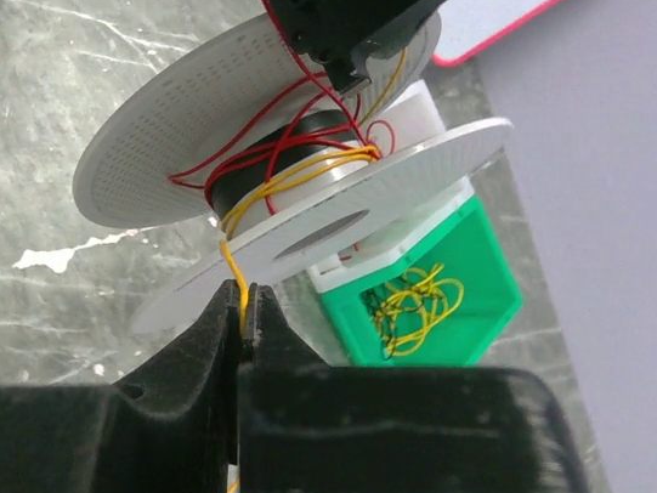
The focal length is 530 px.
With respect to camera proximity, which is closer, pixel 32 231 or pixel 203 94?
pixel 203 94

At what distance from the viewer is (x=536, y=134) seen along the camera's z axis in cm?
68.8

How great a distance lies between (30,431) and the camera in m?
0.032

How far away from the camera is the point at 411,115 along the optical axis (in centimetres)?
50.5

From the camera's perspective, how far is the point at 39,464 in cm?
3.0

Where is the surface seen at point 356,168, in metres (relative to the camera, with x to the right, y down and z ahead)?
(0.012, -0.035, 0.240)

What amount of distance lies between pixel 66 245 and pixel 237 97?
208mm

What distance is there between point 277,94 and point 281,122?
1.8cm

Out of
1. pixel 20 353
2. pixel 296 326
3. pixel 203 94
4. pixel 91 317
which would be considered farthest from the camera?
pixel 296 326

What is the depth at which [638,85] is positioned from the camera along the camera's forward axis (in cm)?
59.6

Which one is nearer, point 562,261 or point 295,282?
point 295,282

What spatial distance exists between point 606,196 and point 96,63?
576 mm

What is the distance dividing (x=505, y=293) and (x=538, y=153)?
241 mm

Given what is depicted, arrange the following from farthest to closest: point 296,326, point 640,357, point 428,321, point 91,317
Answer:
1. point 640,357
2. point 428,321
3. point 296,326
4. point 91,317

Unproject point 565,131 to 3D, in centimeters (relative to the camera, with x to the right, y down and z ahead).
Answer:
(28.2, -13.9, 66.3)

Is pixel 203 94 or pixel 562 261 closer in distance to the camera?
pixel 203 94

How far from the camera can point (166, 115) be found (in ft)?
0.654

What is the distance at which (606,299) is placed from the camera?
0.688m

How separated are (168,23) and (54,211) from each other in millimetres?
188

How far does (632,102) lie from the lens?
23.86 inches

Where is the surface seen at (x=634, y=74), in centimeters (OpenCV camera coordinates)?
(32.6, -18.5, 59.6)

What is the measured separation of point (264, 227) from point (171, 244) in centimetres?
22.0

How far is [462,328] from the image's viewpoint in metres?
0.532
